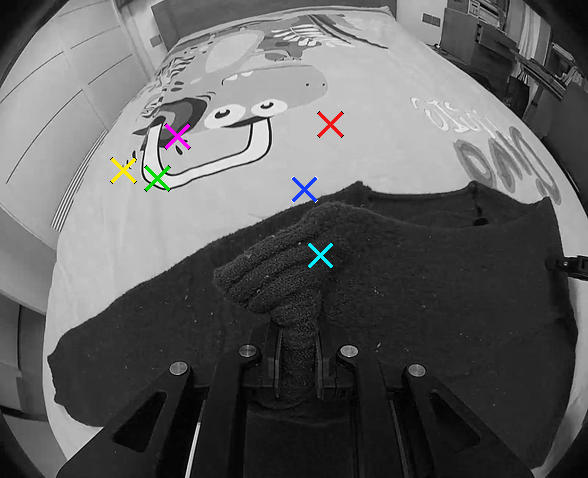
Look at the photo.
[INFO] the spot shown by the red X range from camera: 30.0 cm.
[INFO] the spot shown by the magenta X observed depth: 33.9 cm.
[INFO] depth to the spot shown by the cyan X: 11.7 cm.
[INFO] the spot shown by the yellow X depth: 33.7 cm.
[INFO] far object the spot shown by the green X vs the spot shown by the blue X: The spot shown by the green X.
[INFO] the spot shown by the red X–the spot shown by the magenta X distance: 27.4 cm.
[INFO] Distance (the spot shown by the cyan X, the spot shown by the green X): 31.3 cm.
